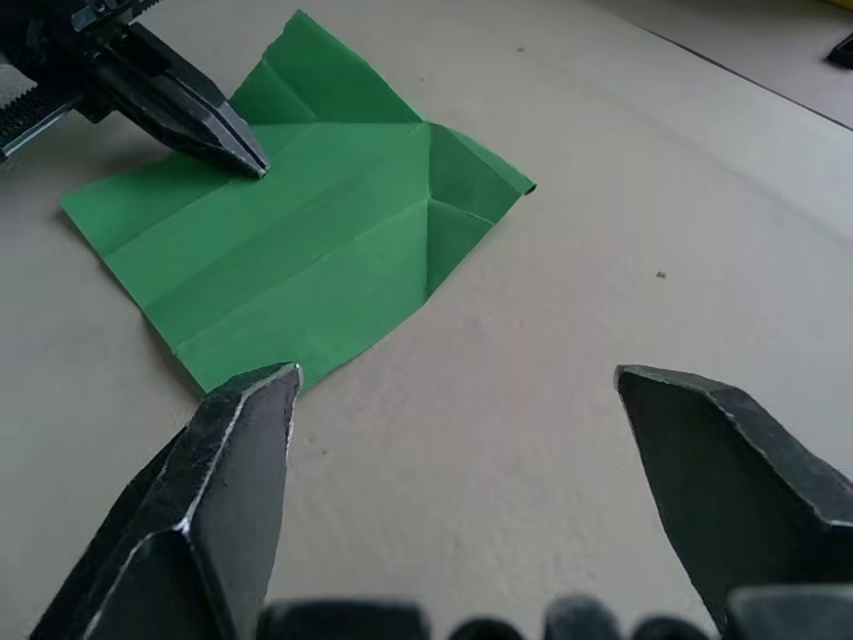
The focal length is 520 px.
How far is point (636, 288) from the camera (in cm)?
18.4
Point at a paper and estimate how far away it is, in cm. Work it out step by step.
Location: (297, 266)
Edge pixels: (154, 323), (416, 114)
Size in pixels = sqrt((416 - 154)**2 + (323 - 114)**2) = 335 px
Real size ~ 14.4 cm
Depth = focal length * real size / size in pixels = 520 * 14.4 / 335 = 22.4 cm
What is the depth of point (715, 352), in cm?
16.8
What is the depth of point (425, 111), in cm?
24.4
